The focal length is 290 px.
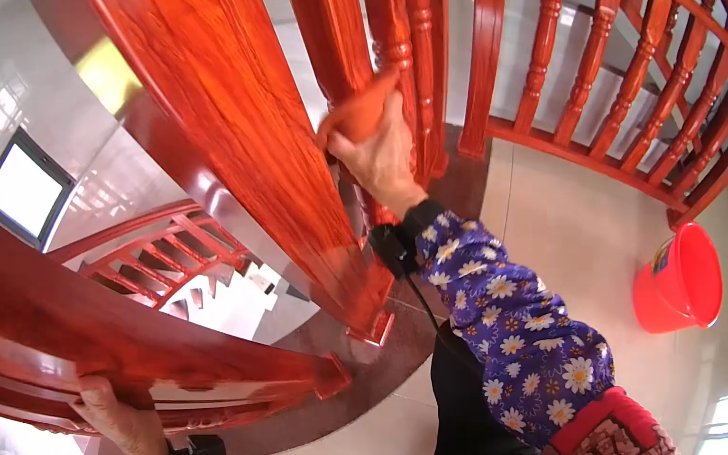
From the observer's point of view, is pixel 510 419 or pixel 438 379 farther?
pixel 438 379

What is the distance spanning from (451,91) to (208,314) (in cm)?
192.6

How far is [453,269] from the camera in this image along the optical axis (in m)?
0.279

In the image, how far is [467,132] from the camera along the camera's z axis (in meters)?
0.878

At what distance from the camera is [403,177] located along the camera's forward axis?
0.318 meters

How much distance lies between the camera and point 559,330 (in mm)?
215

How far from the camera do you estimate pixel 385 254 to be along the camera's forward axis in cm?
32.7

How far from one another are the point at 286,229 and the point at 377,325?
0.577m

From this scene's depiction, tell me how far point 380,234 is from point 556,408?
25.1 centimetres

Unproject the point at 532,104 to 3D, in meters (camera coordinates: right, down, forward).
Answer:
(0.491, -0.352, 0.688)

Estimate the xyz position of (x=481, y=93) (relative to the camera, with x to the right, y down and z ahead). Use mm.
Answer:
(338, -378, 720)

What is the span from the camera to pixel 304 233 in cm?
20.9

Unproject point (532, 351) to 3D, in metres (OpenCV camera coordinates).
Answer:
(0.144, 0.104, 0.202)

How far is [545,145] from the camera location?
2.539ft

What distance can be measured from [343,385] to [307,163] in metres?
0.636

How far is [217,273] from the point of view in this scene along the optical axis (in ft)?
6.712

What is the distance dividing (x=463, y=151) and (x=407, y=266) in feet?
2.417

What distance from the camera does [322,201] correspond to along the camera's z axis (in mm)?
224

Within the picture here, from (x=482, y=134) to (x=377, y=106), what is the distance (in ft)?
2.367
